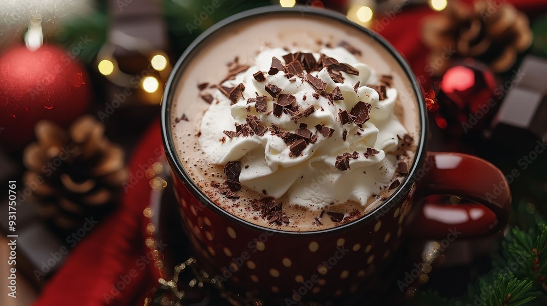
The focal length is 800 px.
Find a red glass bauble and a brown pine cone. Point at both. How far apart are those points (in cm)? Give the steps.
Red glass bauble: pixel (466, 97), depth ~ 34.9 cm
Brown pine cone: pixel (74, 171), depth ~ 34.4 cm
Offset across the image ~ 17.3 cm
Depth offset = 34.9 - 34.4 = 0.5 cm
Total distance = sqrt(offset across the image**2 + depth offset**2) = sqrt(17.3**2 + 0.5**2) = 17.3 cm
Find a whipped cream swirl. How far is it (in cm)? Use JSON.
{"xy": [319, 155], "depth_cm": 26.4}
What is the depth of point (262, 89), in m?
0.271
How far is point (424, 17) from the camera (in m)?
0.385
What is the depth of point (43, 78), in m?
0.346
